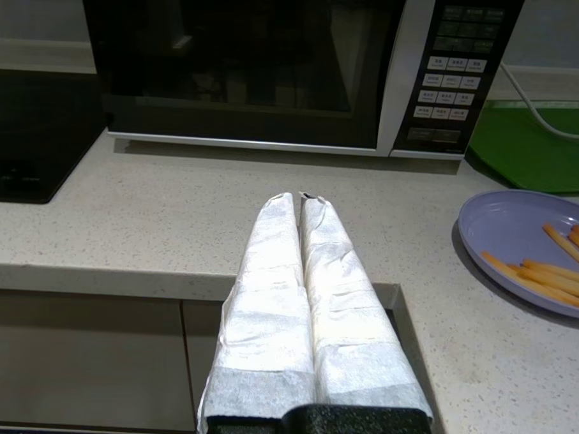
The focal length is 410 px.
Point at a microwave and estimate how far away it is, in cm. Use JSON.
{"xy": [293, 71], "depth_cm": 49.0}
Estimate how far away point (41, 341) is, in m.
0.485
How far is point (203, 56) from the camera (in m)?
0.482
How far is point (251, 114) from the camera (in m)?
0.525
